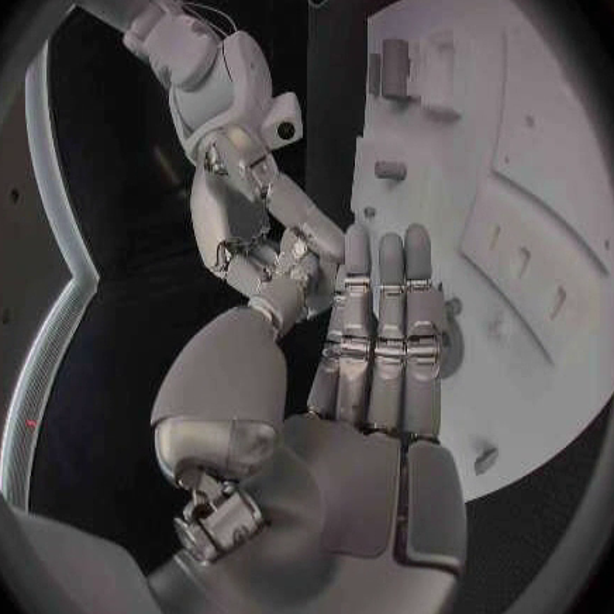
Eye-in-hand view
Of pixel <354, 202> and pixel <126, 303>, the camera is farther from pixel <126, 303>.
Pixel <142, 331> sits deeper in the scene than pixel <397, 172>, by 26.5 inches.
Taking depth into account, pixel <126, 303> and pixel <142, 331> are 13.5 inches apart.
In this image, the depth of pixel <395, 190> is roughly 7.8 inches.
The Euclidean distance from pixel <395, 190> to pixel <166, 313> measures 46.2 inches.
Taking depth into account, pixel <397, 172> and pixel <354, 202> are 5.2 inches apart.
